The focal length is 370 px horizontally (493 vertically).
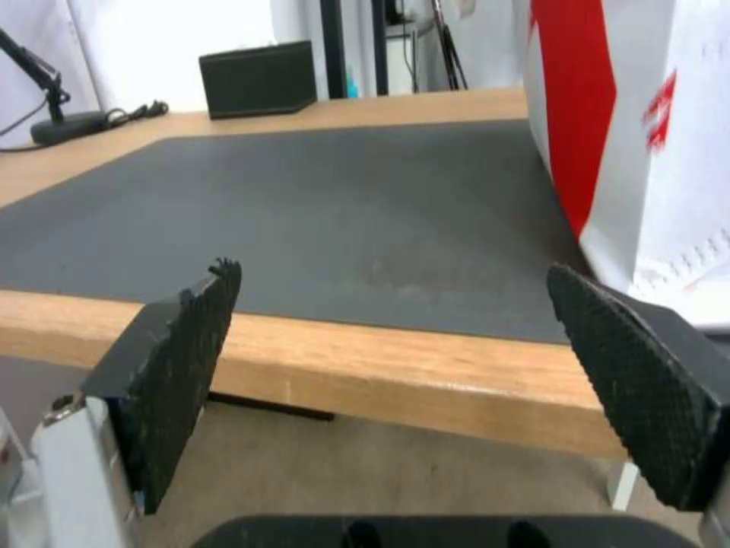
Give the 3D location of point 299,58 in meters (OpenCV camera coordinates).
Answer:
(-0.129, -0.317, 0.737)

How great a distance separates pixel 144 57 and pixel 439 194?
0.91 m

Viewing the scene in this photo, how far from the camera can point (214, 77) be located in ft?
2.45

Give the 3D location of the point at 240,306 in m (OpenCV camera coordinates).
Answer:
(-0.087, 0.018, 0.260)

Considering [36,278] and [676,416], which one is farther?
[36,278]

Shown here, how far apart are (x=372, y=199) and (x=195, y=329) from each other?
0.919ft

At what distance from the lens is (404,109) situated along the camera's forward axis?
0.66 m

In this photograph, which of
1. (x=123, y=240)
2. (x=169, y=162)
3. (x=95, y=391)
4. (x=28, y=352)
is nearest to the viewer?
(x=95, y=391)

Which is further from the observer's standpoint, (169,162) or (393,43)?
(393,43)

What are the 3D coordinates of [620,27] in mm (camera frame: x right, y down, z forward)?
(120, -86, 173)

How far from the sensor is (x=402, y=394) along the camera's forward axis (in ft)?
0.68

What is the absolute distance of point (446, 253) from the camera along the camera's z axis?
10.96 inches

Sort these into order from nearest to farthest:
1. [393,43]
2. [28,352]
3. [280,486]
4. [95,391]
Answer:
[95,391], [28,352], [280,486], [393,43]

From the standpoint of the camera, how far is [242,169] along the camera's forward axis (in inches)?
19.20

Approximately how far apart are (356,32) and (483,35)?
70.85 inches

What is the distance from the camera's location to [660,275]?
18.4 cm

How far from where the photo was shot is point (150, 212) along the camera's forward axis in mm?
408

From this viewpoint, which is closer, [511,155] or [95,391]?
[95,391]

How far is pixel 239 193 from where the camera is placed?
42.0 centimetres

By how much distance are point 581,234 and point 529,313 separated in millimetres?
47

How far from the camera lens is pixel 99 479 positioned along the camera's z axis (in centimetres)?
6.1

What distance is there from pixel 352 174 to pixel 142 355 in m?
0.36

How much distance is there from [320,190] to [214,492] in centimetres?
95.3
